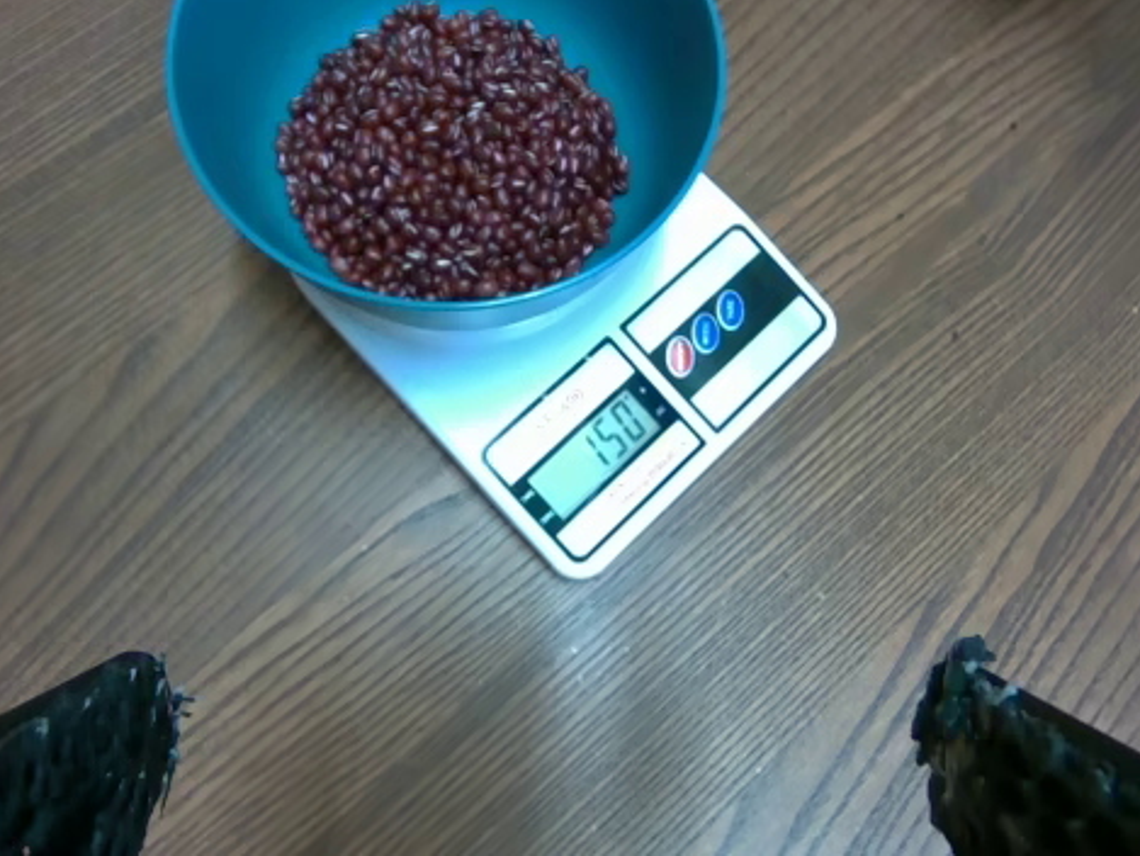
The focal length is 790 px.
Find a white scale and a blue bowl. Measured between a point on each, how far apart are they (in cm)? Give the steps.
White scale: pixel (587, 404), depth ≈ 29.7 cm
Blue bowl: pixel (256, 27), depth ≈ 26.5 cm
Difference across the image ≈ 17.0 cm
Depth difference = 29.7 - 26.5 = 3.2 cm
Total distance = sqrt(difference across the image^2 + depth difference^2) = sqrt(17.0^2 + 3.2^2) = 17.3 cm
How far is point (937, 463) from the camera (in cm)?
32.1
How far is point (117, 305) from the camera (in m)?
0.314
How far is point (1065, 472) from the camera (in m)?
0.324
